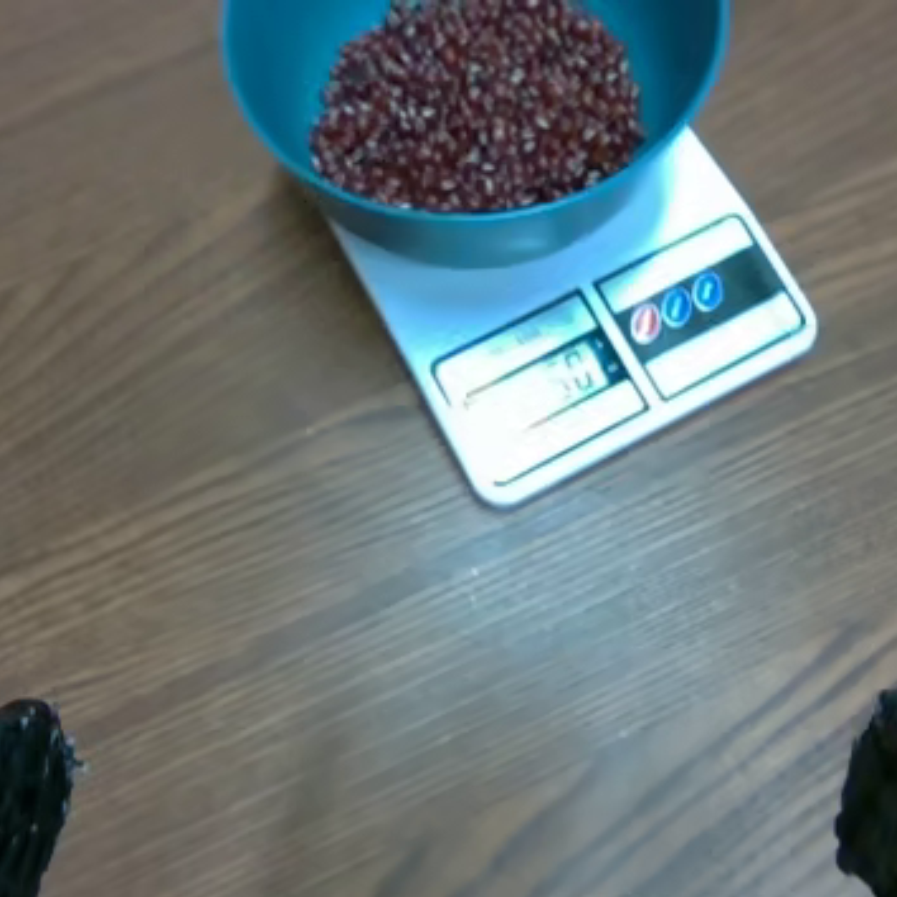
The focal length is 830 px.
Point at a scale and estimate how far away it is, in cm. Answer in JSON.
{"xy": [571, 345], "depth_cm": 32.2}
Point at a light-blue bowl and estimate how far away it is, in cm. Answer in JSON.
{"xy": [295, 72], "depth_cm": 31.5}
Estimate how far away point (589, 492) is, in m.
0.324
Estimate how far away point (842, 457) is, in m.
0.323
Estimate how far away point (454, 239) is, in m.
0.266
